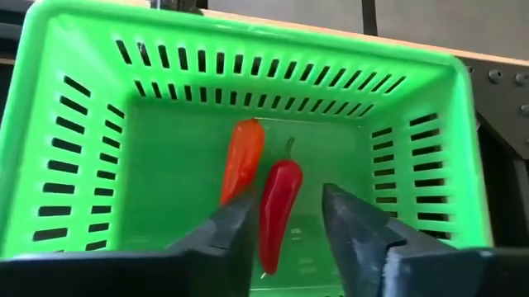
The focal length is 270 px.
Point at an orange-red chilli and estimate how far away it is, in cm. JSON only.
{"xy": [241, 161], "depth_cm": 12.2}
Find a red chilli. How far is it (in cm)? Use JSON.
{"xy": [277, 210], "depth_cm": 12.4}
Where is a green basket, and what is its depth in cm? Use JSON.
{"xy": [74, 123], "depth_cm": 9.6}
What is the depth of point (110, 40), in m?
0.09
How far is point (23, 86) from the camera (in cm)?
7.6
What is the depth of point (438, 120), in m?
0.12
